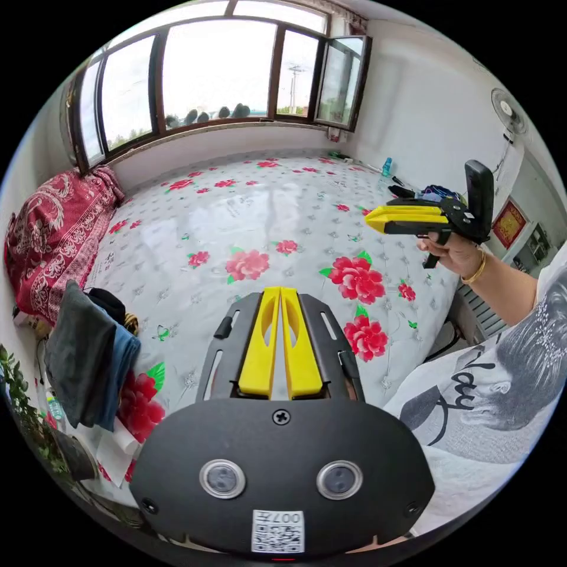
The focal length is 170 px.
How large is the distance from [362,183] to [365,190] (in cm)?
18.6

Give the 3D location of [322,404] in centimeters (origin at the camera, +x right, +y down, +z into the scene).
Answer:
(1.3, 4.2, 5.0)

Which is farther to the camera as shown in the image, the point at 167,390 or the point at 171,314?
the point at 171,314

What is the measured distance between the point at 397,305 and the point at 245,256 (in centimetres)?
49.5

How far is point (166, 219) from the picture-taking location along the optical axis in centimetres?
64.1

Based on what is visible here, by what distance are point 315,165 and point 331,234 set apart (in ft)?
3.781

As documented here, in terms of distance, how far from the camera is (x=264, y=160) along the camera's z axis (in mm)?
1264

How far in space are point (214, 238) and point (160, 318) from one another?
33.2 centimetres

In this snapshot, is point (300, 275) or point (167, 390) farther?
point (300, 275)

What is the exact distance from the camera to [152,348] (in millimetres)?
312

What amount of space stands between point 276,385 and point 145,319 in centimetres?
38.7

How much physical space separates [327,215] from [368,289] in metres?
0.414

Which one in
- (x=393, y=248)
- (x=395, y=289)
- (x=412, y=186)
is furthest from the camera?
(x=412, y=186)

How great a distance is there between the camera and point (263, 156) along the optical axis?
136.6cm

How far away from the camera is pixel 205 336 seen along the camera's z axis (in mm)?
348

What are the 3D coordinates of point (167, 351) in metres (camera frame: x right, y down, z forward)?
(-0.277, 0.148, 0.314)

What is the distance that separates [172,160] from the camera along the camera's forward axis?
100.8cm

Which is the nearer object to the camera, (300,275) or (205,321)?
(205,321)

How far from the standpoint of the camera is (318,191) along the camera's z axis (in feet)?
2.887

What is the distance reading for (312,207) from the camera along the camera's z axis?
0.737 metres

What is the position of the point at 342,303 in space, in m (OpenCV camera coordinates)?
(0.154, 0.041, 0.427)

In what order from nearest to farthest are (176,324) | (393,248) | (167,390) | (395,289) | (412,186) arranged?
1. (167,390)
2. (176,324)
3. (395,289)
4. (393,248)
5. (412,186)

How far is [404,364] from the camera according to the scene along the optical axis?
326 millimetres
